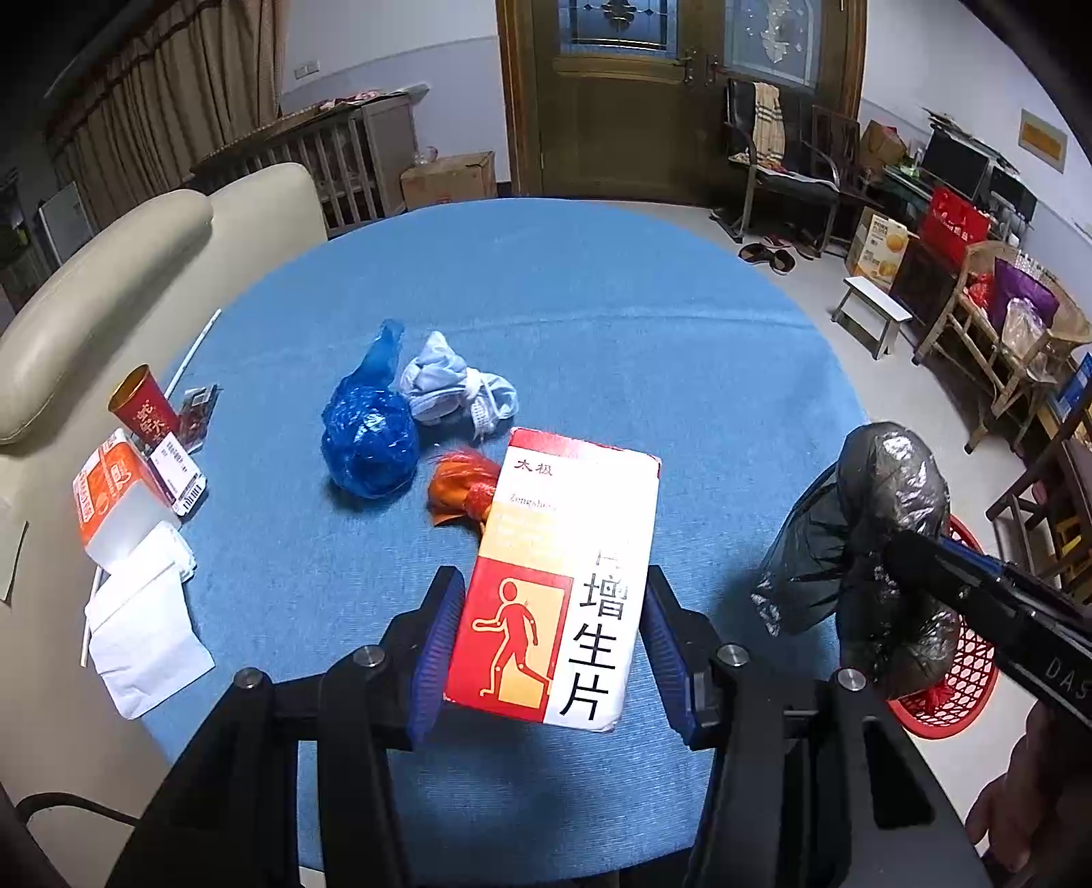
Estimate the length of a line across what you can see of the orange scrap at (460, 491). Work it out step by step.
True span ≈ 4.7 cm
Opposite edges: (452, 523), (471, 450)
Span in pixels = √((471 − 452)² + (523 − 450)²) = 75 px
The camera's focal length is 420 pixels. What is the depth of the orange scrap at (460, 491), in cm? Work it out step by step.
Distance from the camera = focal length × true span ÷ span in pixels = 420 × 4.7 ÷ 75 = 26.3 cm
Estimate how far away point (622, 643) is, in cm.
9.8
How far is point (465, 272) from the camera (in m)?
0.45
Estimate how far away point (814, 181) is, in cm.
141.6
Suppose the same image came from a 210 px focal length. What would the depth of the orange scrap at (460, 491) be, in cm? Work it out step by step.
Distance from the camera = focal length × true span ÷ span in pixels = 210 × 4.7 ÷ 75 = 13.2 cm
